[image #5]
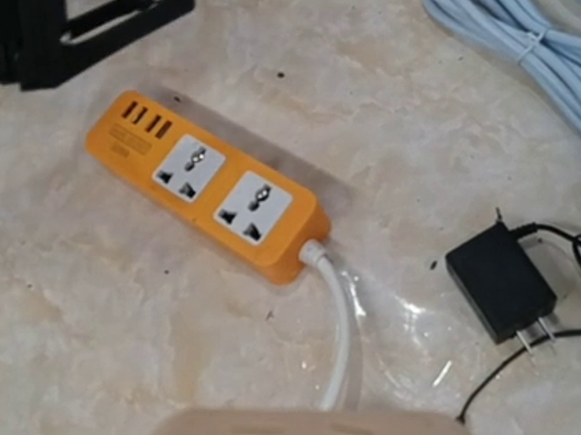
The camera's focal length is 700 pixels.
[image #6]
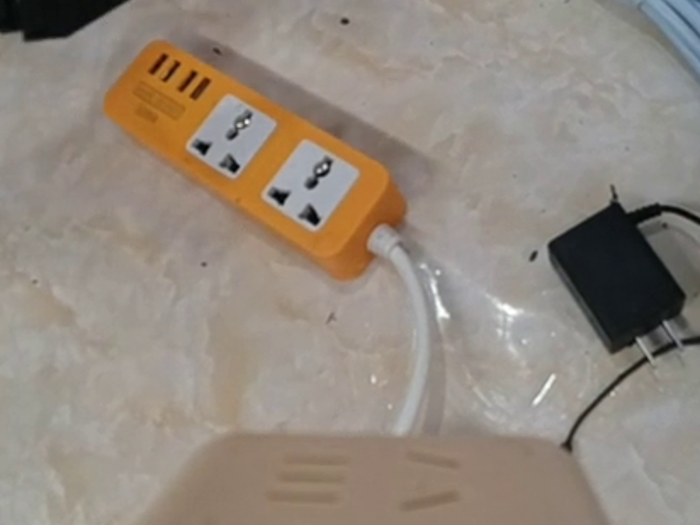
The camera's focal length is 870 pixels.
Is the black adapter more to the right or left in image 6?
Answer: right
